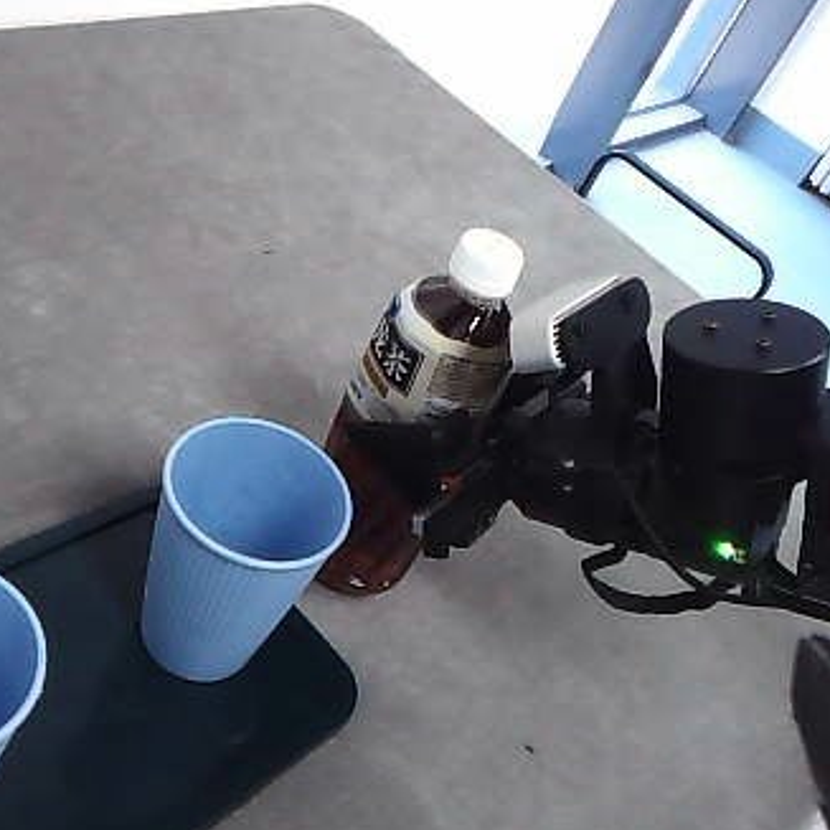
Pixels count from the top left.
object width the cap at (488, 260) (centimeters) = 3.1
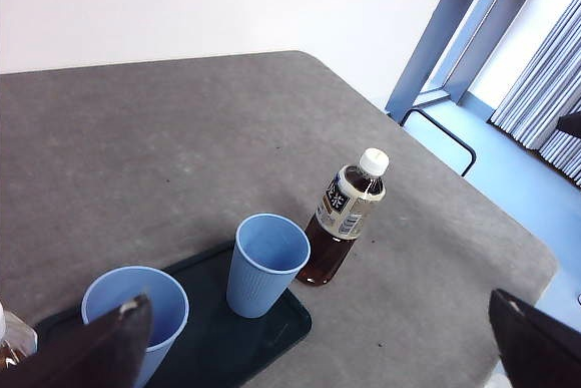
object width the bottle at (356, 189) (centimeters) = 6.1
